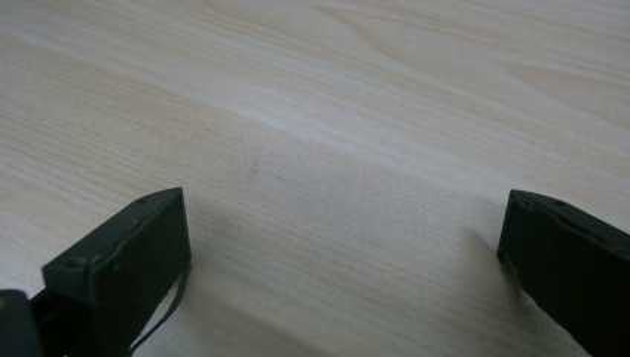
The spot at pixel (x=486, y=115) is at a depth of 12.4 centimetres.
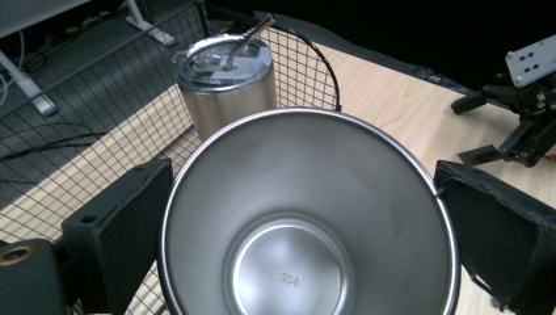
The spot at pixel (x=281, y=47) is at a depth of 57.9 centimetres.
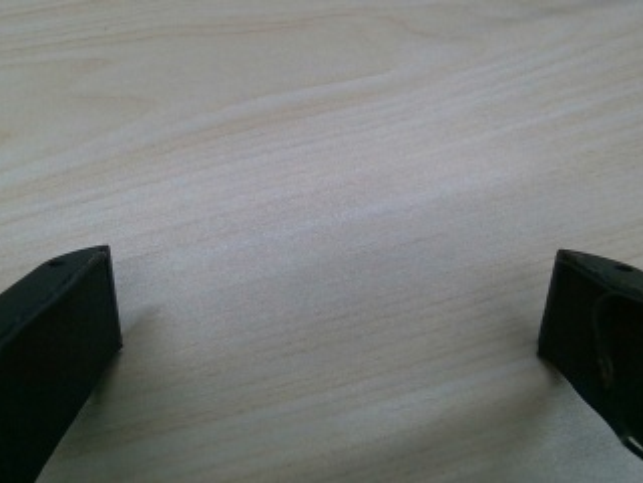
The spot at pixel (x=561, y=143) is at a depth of 13.3 centimetres.
